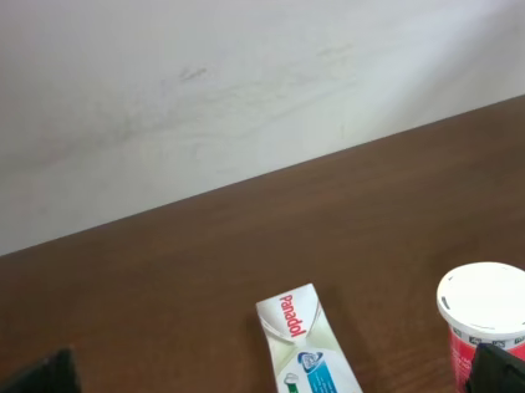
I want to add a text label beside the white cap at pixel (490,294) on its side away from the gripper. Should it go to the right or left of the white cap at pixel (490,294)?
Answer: right
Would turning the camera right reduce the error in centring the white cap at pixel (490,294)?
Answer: yes
